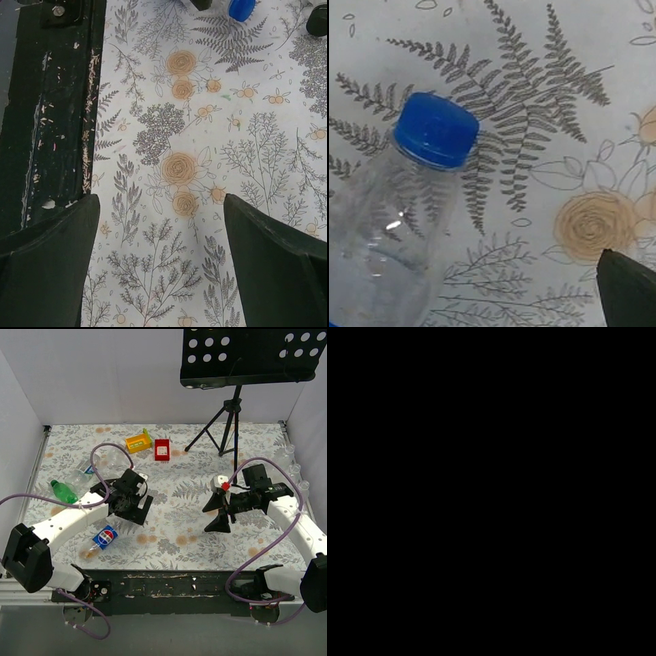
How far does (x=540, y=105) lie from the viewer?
0.215 metres

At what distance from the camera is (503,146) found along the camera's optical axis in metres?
0.223

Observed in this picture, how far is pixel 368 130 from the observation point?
222mm

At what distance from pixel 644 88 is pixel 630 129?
0.019 meters

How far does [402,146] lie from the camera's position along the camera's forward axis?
0.576 feet

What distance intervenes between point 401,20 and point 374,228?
0.088 meters

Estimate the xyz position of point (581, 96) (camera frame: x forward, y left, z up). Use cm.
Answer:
(21.4, -3.8, 2.9)

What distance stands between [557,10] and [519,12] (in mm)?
15

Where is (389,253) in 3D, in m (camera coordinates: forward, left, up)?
(0.196, 0.043, -0.037)

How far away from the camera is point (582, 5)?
7.91 inches

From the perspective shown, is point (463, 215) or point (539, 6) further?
point (463, 215)

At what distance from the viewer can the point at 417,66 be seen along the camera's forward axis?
8.31 inches

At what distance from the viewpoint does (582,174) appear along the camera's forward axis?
0.226m

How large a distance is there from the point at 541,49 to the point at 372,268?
0.380 feet

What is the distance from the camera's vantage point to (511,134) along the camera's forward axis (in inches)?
8.68

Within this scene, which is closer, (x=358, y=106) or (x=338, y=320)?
(x=338, y=320)

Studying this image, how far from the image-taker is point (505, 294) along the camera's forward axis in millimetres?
251

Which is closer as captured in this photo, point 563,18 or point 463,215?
point 563,18

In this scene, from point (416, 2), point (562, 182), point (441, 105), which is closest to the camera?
point (441, 105)

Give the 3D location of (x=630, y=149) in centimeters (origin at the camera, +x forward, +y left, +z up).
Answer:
(22.1, -6.2, 0.6)

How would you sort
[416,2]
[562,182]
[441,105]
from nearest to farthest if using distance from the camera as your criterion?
[441,105] → [416,2] → [562,182]

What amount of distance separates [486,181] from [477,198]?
10 millimetres

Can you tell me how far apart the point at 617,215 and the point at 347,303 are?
131 millimetres
